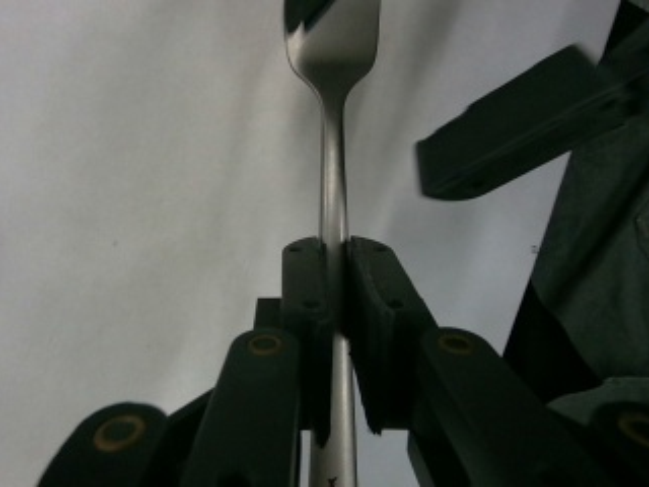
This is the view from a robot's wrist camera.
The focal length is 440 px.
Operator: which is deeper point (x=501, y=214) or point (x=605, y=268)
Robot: Point (x=605, y=268) lies farther out.
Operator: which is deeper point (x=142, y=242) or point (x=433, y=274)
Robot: The more distant is point (x=433, y=274).
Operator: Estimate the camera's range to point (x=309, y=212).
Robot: 151 mm, roughly.
